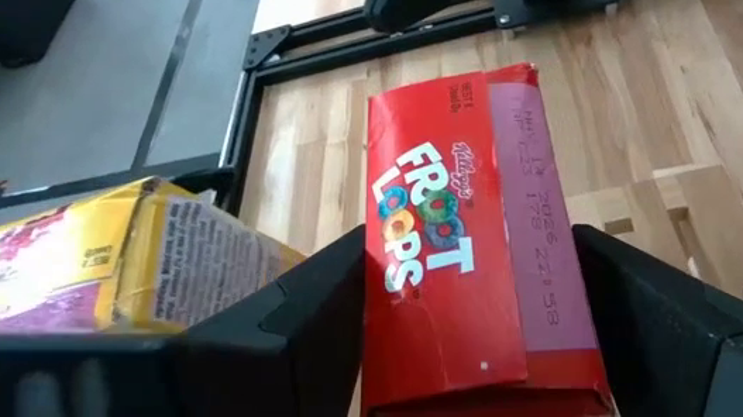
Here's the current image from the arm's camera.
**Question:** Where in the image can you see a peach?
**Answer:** I can't see the peach here.

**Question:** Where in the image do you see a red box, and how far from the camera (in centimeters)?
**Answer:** (471, 248), 8.3 cm

